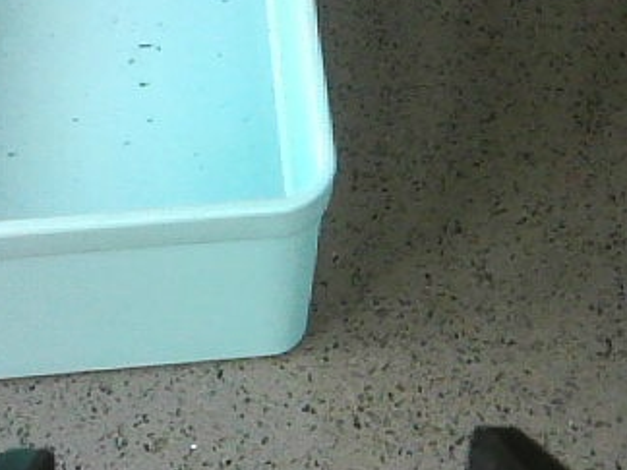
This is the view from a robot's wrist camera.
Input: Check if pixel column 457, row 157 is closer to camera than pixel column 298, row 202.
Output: No
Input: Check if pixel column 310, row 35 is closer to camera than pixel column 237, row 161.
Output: Yes
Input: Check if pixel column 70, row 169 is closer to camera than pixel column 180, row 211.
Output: No
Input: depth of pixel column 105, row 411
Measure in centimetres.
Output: Approx. 30.7 cm
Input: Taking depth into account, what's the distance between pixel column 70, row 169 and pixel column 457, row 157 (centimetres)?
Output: Approx. 14.5 cm
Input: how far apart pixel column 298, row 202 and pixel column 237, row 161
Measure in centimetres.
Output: Approx. 13.3 cm
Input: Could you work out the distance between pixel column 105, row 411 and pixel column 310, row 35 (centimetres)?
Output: Approx. 14.2 cm
